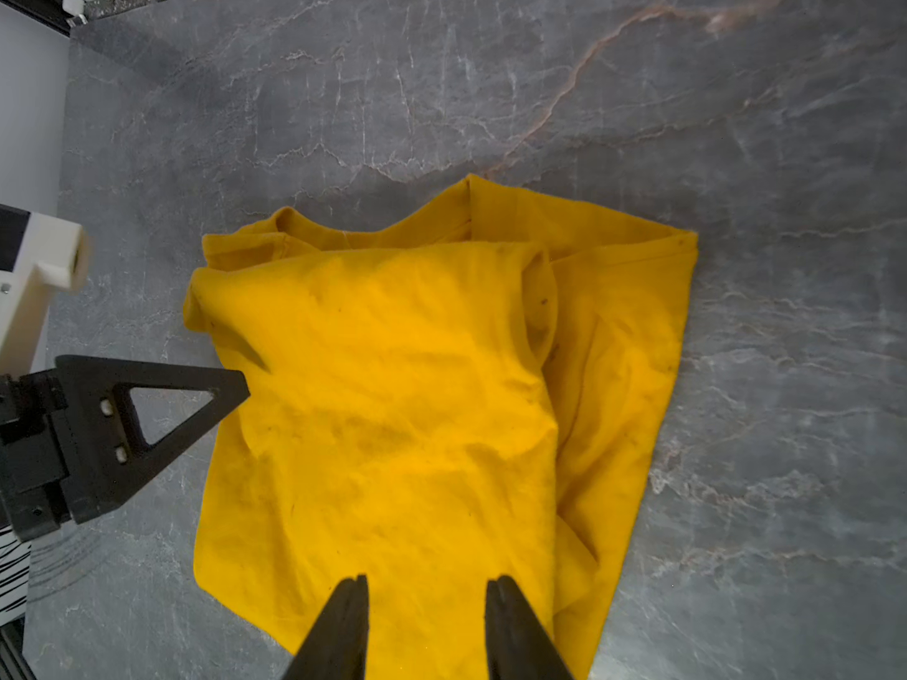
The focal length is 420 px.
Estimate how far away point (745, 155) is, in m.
0.153
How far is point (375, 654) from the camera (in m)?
0.200
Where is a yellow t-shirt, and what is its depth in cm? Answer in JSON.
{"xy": [456, 354], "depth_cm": 16.2}
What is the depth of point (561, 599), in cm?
16.8
